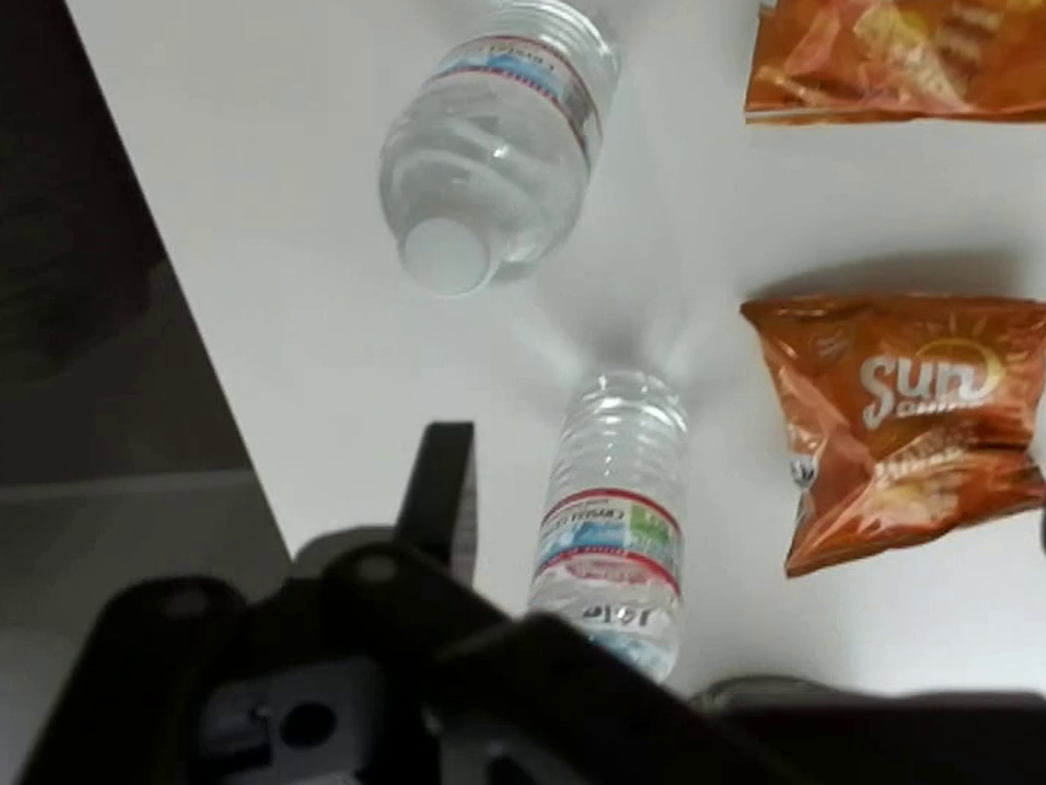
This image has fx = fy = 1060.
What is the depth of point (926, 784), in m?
0.086
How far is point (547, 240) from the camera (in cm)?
31.8
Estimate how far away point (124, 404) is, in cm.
162.4
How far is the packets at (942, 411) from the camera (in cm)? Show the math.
Physical size ≈ 11.3 cm
Opposite edges: (789, 437), (1040, 395)
Apparent size = √((1040 - 789)² + (437 - 395)²) = 254 px
Depth = focal length × physical size / apparent size = 1060 × 11.3 / 254 = 47.2 cm
